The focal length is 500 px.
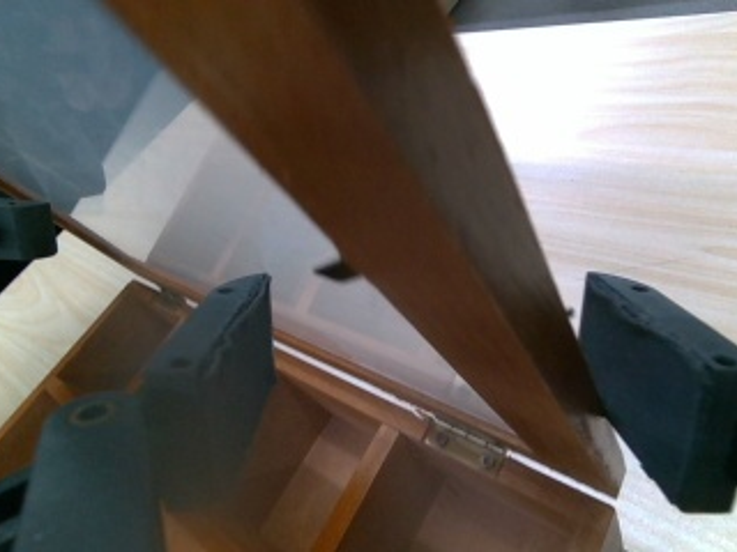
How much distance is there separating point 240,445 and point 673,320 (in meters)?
0.072

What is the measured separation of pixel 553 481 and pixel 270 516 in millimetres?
136

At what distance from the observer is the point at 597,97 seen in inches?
11.43

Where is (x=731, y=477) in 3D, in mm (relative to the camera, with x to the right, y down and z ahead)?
(52, 29, 70)

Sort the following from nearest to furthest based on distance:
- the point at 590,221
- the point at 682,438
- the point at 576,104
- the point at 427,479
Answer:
the point at 682,438, the point at 427,479, the point at 590,221, the point at 576,104

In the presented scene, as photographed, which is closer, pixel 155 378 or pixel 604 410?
pixel 155 378

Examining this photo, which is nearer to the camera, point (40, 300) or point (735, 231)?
point (735, 231)

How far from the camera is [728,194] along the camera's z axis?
21.7 cm

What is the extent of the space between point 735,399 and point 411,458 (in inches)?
4.87

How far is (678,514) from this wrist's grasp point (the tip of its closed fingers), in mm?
122

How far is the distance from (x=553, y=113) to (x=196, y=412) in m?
0.291

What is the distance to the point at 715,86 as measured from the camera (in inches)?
10.15

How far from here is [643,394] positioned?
8.1 centimetres

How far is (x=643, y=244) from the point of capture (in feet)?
0.722

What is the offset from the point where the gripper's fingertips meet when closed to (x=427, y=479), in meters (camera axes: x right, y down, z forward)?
(0.010, 0.070, 0.075)

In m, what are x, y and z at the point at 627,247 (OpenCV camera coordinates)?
(0.118, -0.013, 0.223)

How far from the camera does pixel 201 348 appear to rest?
0.072 meters

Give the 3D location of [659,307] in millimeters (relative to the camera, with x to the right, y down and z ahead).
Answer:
(50, 5, 84)

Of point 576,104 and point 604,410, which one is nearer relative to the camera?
point 604,410

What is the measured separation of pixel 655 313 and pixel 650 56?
0.279 meters

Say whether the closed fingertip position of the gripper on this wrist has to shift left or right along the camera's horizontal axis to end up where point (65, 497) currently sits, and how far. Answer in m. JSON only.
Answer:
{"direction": "left", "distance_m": 0.043}

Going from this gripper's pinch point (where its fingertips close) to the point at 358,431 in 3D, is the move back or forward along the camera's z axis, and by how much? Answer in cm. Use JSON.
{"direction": "forward", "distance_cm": 11.5}

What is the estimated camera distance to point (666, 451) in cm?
7.5

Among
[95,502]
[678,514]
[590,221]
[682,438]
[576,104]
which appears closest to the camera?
[95,502]

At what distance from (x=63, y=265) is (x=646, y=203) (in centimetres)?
45.9

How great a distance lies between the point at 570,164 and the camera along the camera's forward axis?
10.54 inches

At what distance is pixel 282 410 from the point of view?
0.757 feet
